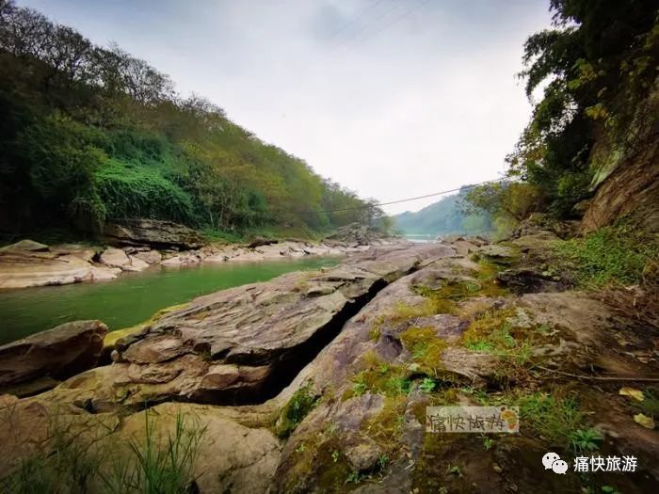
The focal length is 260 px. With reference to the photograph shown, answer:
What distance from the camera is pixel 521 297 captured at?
2.80 metres

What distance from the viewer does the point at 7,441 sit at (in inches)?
82.9

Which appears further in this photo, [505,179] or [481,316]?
[505,179]

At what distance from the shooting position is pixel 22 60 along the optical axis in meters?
18.5

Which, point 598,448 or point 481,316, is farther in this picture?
point 481,316

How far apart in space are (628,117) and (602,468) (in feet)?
19.5

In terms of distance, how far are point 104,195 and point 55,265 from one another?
8.85 meters

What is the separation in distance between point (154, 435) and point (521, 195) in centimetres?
1313

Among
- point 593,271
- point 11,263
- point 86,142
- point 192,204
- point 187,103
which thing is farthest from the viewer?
point 187,103

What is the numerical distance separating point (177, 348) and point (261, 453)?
2627 millimetres

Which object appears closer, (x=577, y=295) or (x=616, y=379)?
(x=616, y=379)

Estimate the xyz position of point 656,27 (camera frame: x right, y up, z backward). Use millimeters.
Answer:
(4334, 2906, -3422)

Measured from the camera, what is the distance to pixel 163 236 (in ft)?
60.5

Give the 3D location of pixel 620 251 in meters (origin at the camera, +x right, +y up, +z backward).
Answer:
(3.81, -0.06, -3.38)

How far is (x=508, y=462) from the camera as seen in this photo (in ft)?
4.00

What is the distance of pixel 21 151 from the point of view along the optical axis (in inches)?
543

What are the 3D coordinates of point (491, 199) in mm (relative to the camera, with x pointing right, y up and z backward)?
(8027, 2373, -12766)

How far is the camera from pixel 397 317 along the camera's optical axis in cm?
331

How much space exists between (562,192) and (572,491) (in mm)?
8274

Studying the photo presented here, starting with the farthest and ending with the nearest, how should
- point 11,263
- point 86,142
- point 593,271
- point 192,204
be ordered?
point 192,204, point 86,142, point 11,263, point 593,271

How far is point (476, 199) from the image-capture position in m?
13.0

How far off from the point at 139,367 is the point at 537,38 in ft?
44.8

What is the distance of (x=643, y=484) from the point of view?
1049 mm
